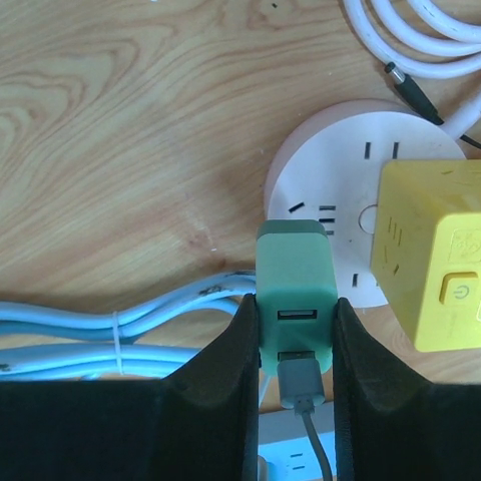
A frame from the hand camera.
**Check this for me: is the green plug wider than 13 mm?
(a) No (b) Yes**
b

**For moving the white round socket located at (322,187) to the green plug, state the direction in the image: up or down.
(a) down (b) up**
a

**Which way does the white round socket need to move, left or right, to be horizontally centred in the photo?
(a) left (b) right**
a

